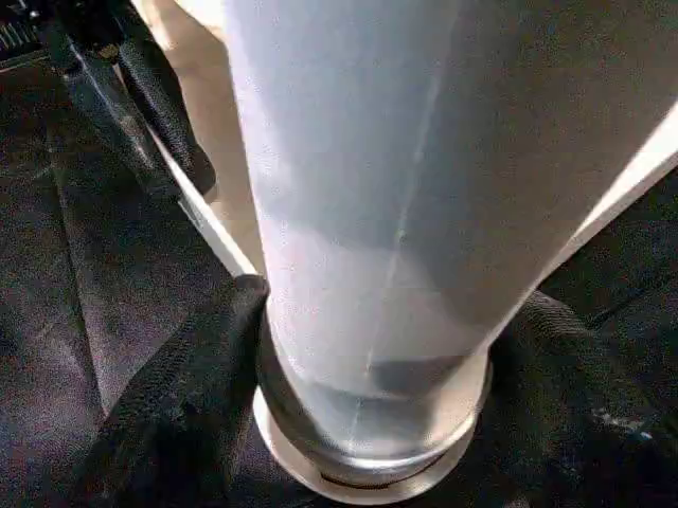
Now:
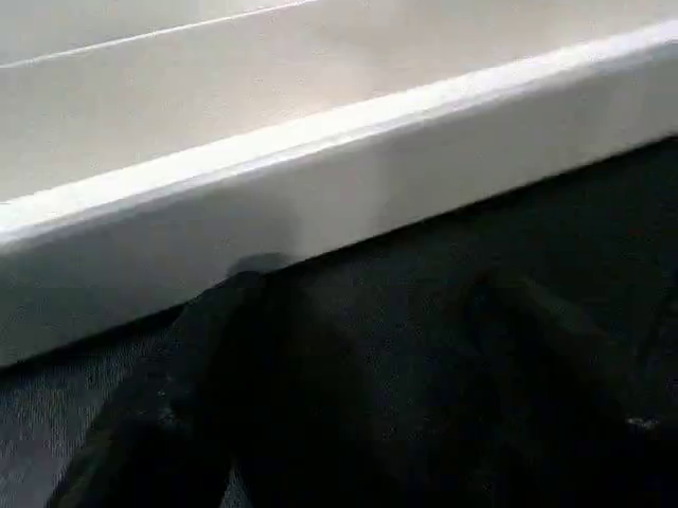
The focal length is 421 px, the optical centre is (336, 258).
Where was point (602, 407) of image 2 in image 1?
on the gripper
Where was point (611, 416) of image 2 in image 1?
on the gripper
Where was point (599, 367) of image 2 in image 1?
on the gripper
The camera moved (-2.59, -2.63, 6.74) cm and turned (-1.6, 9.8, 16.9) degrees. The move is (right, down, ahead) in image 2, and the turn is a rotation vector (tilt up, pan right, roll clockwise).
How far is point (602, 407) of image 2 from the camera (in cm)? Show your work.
In image 1: it moves with the camera, so can't triangulate
Estimated depth ≈ 6.4 cm
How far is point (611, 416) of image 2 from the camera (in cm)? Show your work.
In image 1: it moves with the camera, so can't triangulate
Estimated depth ≈ 6.2 cm
